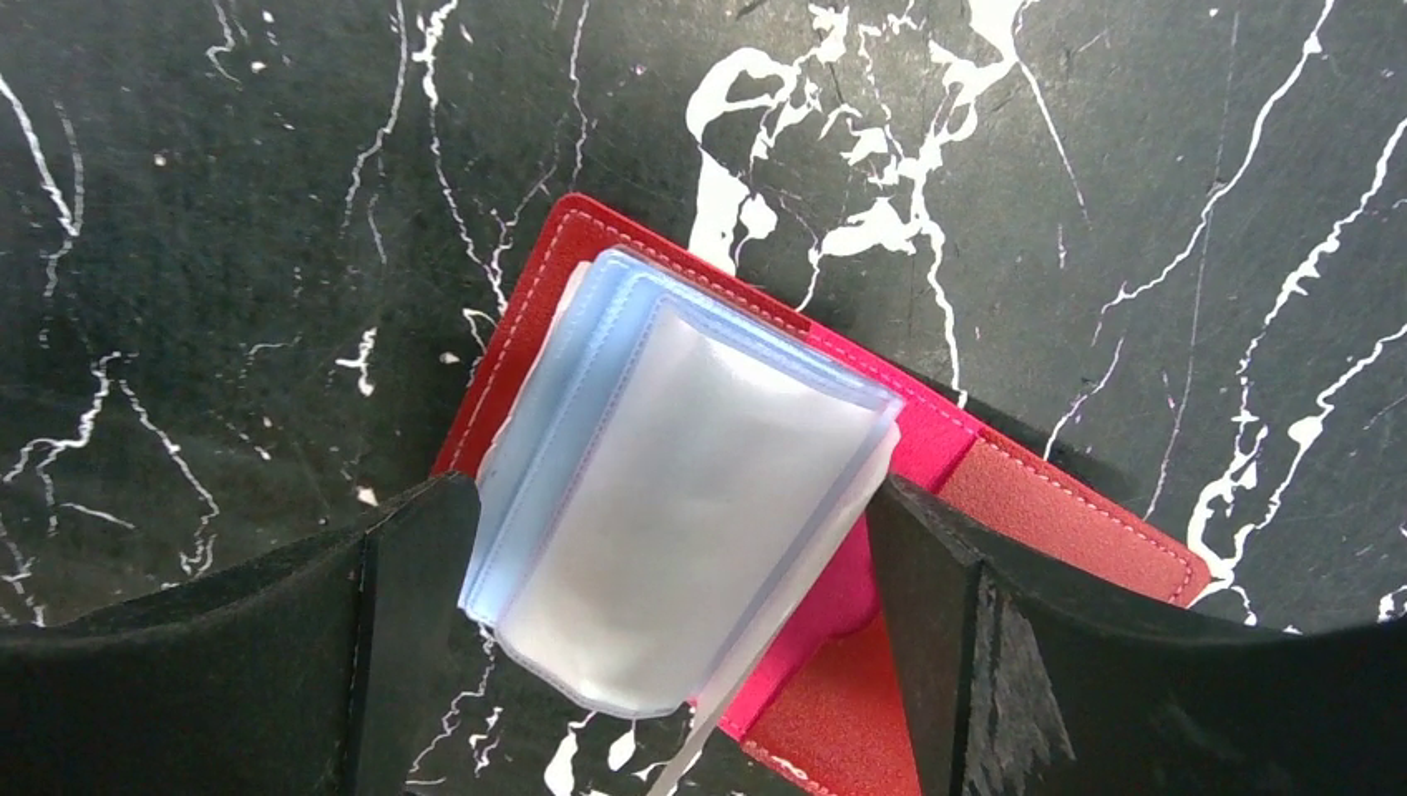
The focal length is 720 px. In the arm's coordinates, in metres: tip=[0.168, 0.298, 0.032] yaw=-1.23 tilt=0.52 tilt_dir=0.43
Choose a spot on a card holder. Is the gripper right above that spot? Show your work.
Card holder: at (686, 463)
Where the gripper would land: (666, 490)
Gap right in the image ≈ 0.004 m
Gap up in the image ≈ 0.007 m
Image right, in the arm's axes = (cos(yaw), sin(yaw)) = (cos(-1.23), sin(-1.23)) = (0.334, -0.942)
Image up, in the arm's axes = (-sin(yaw), cos(yaw)) = (0.942, 0.334)
Move = gap right × image right + gap up × image up = 0.004 × (0.334, -0.942) + 0.007 × (0.942, 0.334) = (0.008, -0.001) m
Target = tip + move = (0.168, 0.298) + (0.008, -0.001) = (0.176, 0.297) m
Length of the move = √(0.008² + (-0.001)²) = 0.008 m
Lined up (within 0.02 m)? 0.008 < 0.02, so yes
